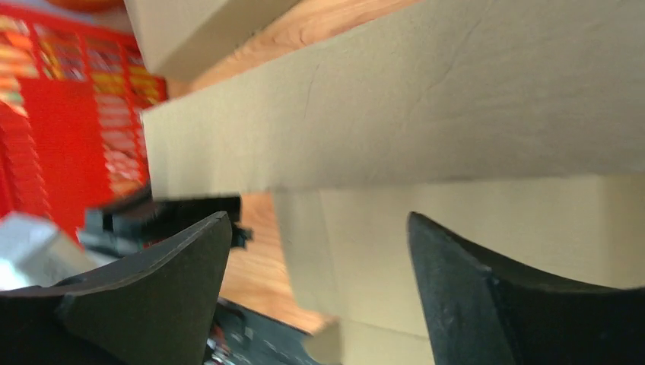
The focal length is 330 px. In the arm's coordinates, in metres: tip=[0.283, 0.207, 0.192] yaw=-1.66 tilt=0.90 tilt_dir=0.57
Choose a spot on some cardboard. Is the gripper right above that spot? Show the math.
Cardboard: at (468, 89)
Going straight down, the gripper lands at: (440, 166)
Error right in the picture ≈ 0.060 m
Error up in the picture ≈ 0.056 m
Picture right, in the arm's axes = (cos(yaw), sin(yaw)) = (cos(-1.66), sin(-1.66)) = (-0.089, -0.996)
Picture up, in the arm's axes = (-sin(yaw), cos(yaw)) = (0.996, -0.089)
Move = error right × picture right + error up × picture up = 0.060 × (-0.089, -0.996) + 0.056 × (0.996, -0.089) = (0.050, -0.065) m
Goal = tip + move = (0.283, 0.207) + (0.050, -0.065) = (0.333, 0.142) m
Distance to move = √(0.050² + (-0.065)²) = 0.082 m
Lined up (within 0.02 m)? 0.082 ≥ 0.02, so no
